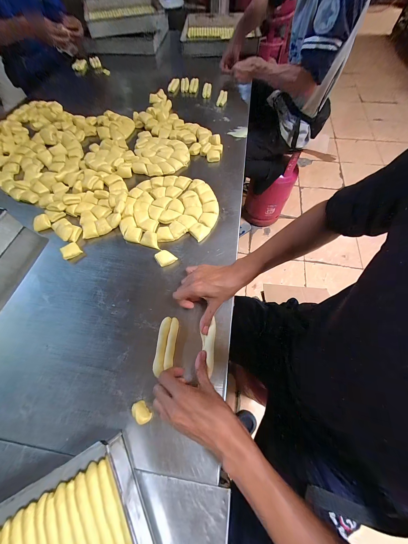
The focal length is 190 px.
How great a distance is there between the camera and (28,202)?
1.837ft

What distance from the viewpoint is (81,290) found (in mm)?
436

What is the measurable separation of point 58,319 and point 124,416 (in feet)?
0.78

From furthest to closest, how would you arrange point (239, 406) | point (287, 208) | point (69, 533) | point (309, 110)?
point (287, 208) → point (239, 406) → point (309, 110) → point (69, 533)

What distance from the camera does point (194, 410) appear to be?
271mm

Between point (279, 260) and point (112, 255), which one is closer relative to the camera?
point (279, 260)

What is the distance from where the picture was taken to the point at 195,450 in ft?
0.99

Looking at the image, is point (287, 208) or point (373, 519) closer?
point (373, 519)

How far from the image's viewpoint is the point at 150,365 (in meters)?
0.36

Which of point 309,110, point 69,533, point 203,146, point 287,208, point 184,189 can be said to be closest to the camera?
point 69,533

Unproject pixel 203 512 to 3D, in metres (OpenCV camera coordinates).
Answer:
(-0.001, 0.346, 0.277)

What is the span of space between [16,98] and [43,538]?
185.2cm

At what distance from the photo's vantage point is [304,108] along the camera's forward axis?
2.857ft

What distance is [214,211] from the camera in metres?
0.51

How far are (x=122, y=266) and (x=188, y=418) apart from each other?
1.104ft

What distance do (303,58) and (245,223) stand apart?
94.7 cm

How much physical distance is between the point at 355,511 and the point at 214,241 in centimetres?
56.5

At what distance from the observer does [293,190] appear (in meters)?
1.80

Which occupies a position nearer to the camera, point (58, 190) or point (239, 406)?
point (58, 190)

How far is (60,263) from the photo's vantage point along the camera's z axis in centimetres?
46.4

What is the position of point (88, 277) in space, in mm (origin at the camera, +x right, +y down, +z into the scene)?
(-271, 13, 450)

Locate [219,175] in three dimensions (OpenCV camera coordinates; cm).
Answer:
(5.1, -30.8, 61.3)

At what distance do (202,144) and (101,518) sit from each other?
2.788 ft
